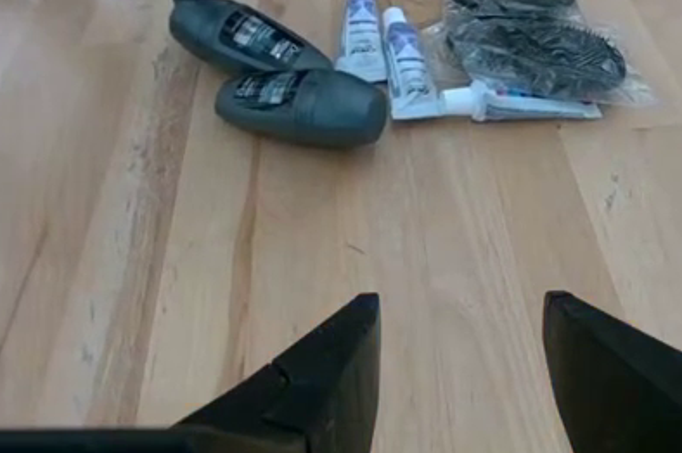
- the small white tube near (x=416, y=104) left-right offset from the fingertips: left 0.5 centimetres
- the small white tube near (x=416, y=104) z distance from camera: 35.5 centimetres
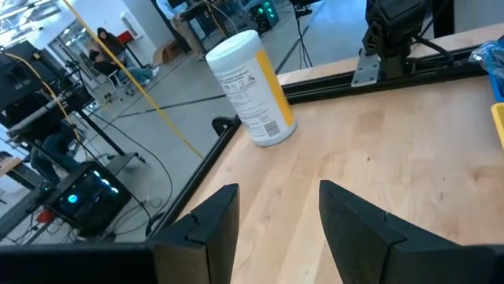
- the barcode label z distance from camera: 50.9 centimetres
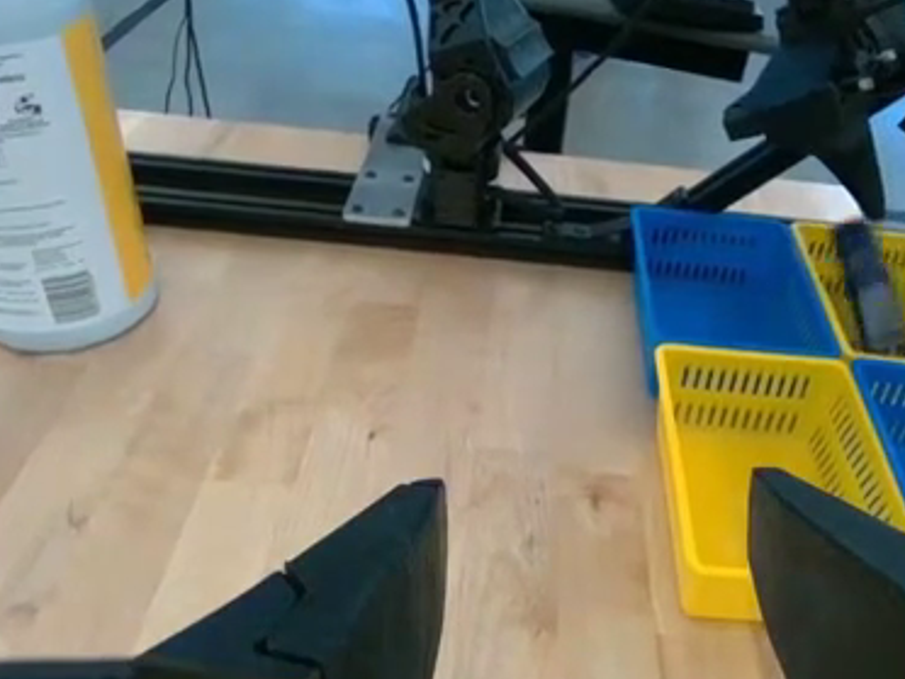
- the yellow basket near (x=760, y=410) z distance from camera: 46.2 centimetres
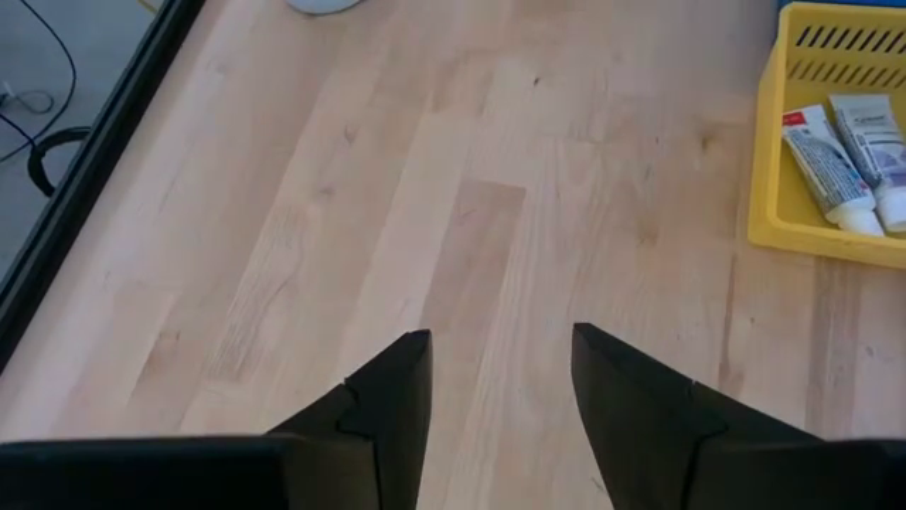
- the yellow basket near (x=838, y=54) z distance from camera: 29.2 centimetres
